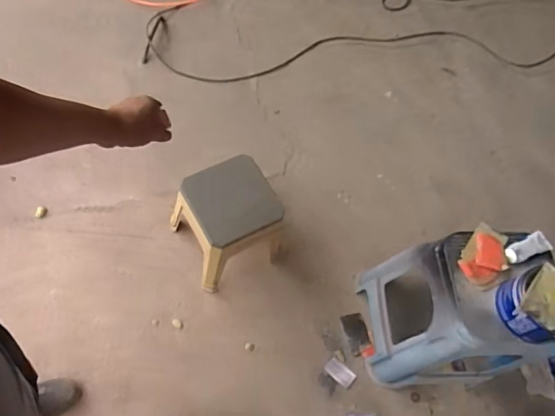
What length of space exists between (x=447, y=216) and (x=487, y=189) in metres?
0.202

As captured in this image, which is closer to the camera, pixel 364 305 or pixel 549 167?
pixel 364 305

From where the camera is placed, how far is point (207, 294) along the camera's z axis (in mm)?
1476

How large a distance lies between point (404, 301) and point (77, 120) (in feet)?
4.312

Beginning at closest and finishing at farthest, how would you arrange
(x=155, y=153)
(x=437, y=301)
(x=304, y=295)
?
1. (x=437, y=301)
2. (x=304, y=295)
3. (x=155, y=153)

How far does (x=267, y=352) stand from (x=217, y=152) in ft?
2.512

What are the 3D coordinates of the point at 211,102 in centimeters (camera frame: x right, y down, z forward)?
(-26.3, -41.2, 182.0)

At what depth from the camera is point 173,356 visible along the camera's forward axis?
138.7cm

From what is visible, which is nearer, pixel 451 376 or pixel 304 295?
pixel 451 376

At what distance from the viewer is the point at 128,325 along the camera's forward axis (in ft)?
4.616

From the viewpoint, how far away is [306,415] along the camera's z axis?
1.358 metres

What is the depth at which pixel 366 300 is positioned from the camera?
1539 mm

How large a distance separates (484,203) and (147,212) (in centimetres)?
120.5

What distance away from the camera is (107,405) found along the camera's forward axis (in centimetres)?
128.0

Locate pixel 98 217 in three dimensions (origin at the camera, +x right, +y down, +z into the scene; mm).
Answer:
(-612, 31, 1532)

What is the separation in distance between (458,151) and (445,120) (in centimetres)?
14.1

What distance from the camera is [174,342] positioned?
4.621ft

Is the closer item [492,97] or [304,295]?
[304,295]

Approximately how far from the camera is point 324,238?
1.657 meters

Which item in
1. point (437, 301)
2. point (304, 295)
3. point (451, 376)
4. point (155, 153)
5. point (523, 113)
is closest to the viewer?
point (437, 301)

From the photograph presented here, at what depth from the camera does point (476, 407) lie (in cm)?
144.8

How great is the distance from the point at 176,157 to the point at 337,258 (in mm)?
702

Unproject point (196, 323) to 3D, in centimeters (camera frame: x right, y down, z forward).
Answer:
(-25.8, 36.5, 144.2)
